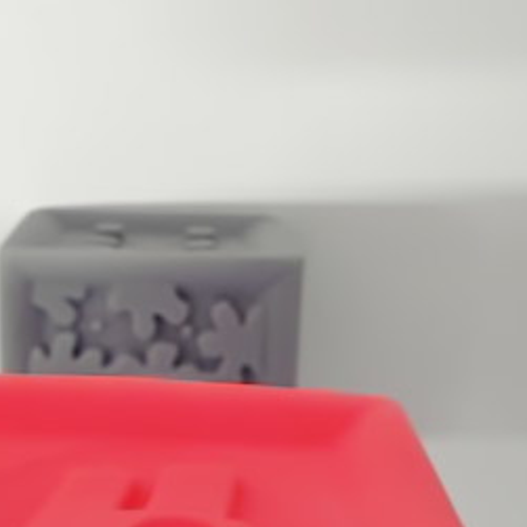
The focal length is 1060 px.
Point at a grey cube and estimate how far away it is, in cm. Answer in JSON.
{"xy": [112, 290], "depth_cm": 18.9}
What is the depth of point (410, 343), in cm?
24.3
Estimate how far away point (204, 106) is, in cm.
22.8
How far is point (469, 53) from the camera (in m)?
0.225
